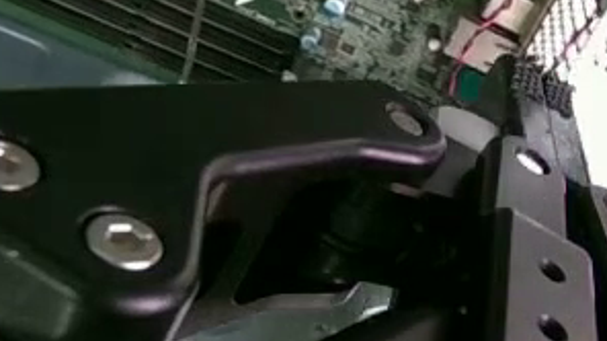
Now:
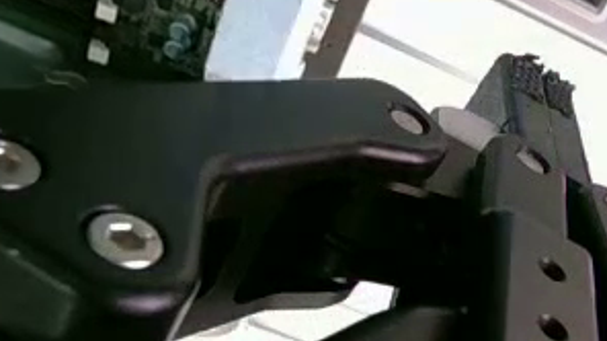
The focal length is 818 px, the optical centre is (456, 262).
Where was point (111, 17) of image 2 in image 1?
hidden
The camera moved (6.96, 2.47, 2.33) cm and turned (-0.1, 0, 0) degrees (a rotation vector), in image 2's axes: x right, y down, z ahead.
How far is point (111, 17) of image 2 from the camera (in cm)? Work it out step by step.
Match in image 1: hidden, so can't triangulate
Depth by eye ≈ 32.2 cm
